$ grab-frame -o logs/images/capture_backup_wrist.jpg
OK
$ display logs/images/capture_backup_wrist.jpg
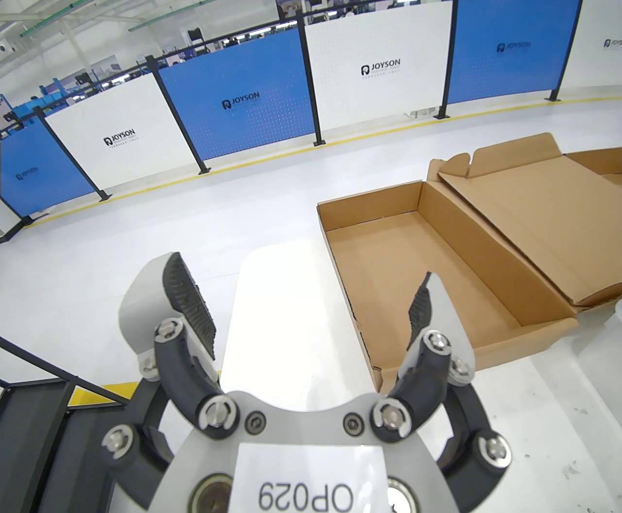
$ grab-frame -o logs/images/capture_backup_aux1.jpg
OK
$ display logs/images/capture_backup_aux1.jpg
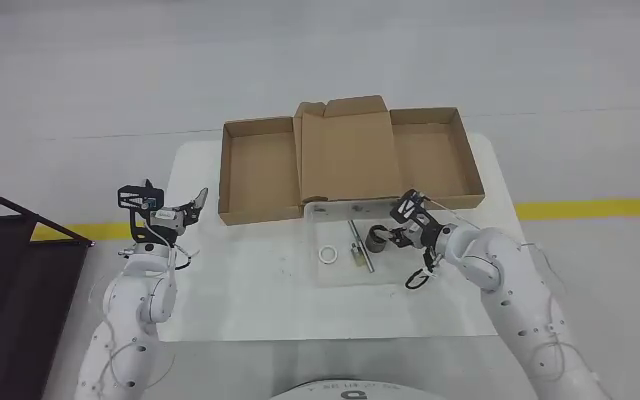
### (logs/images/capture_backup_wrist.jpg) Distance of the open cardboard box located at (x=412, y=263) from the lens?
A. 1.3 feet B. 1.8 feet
A.

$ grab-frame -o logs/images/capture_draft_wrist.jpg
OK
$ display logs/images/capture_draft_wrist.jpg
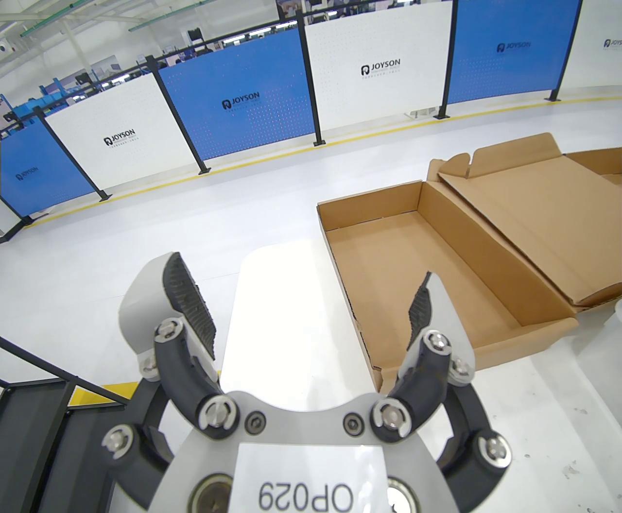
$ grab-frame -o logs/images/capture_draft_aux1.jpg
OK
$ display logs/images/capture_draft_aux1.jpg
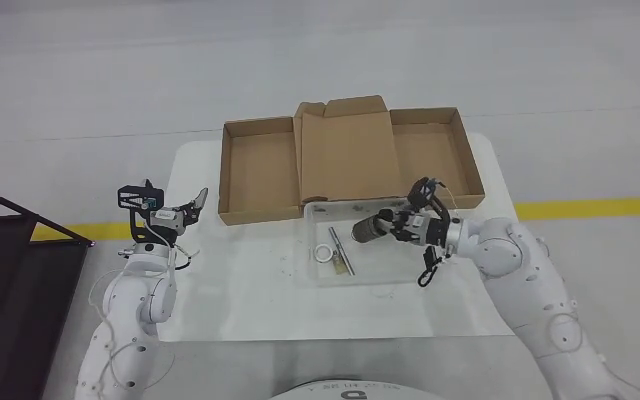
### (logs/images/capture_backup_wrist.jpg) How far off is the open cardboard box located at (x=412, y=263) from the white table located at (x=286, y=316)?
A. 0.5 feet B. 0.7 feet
B.

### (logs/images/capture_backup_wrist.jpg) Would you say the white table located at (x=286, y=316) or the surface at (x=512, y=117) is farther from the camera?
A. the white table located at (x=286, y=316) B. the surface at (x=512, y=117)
B.

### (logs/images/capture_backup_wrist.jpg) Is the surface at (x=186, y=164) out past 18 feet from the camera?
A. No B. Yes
A.

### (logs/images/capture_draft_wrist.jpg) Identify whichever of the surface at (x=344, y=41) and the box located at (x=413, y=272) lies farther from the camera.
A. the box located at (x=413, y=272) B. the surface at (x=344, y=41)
B.

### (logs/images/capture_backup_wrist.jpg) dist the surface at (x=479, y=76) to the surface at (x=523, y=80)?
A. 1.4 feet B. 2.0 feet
B.

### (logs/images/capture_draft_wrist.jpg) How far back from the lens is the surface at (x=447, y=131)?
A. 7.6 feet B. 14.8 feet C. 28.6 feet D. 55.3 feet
A.

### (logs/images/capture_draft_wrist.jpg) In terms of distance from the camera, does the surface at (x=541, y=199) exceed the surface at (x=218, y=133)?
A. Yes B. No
B.

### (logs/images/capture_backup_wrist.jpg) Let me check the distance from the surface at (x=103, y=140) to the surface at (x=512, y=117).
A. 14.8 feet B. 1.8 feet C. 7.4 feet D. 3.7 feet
A.

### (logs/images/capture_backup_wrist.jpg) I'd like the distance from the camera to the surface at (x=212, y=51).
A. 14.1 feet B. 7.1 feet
B.

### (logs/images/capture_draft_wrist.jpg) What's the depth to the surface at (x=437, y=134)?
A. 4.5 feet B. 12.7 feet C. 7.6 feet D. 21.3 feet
C.

